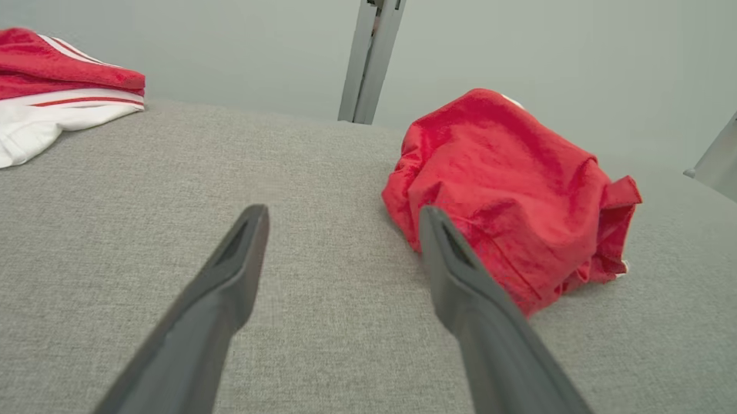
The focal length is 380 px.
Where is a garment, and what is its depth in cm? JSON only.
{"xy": [538, 210], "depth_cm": 22.0}
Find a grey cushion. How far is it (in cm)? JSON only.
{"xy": [18, 268], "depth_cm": 20.5}
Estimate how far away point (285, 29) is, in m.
0.662
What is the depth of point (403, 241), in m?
0.279
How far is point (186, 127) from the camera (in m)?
0.370
